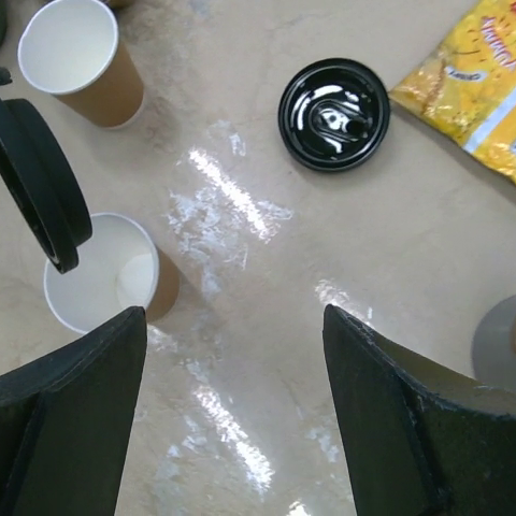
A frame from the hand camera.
(1) In a left-right flipped copy of this picture, which side would the black lid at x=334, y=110 be on relative to the kraft cup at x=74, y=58, right or left?
Solution: left
(2) Which side edge of the image, left or right, would the kraft cup reach first if pushed sideways along the shortest route out?
Solution: left
